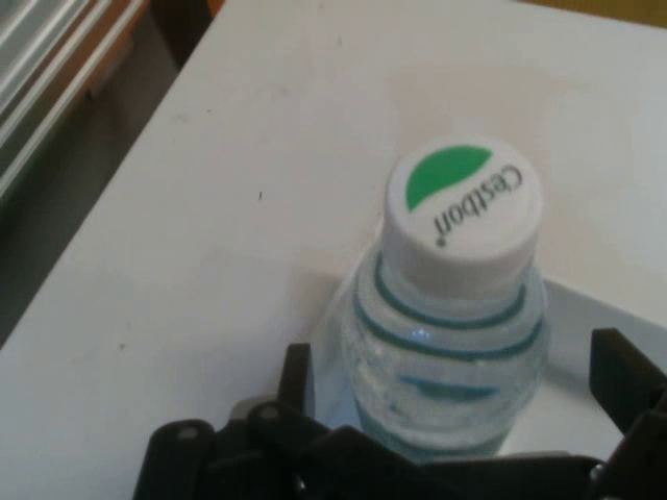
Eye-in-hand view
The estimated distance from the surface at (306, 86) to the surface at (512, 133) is 129 mm.
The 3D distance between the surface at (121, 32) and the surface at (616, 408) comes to 510 mm.
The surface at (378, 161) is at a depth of 366 mm.
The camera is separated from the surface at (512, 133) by 367 mm.
